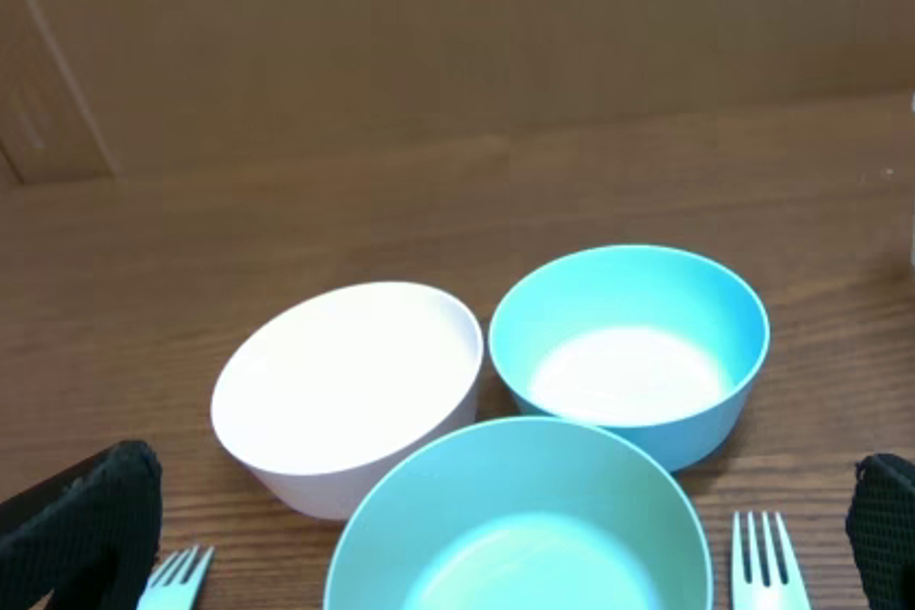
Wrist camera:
Query: Quick one, camera's view: which side of the teal cup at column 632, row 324 is closer to the gripper, left or right?
Result: left
Query: If this image were rotated 180 degrees, which side of the gripper would the teal cup be on, left or right?
Result: left
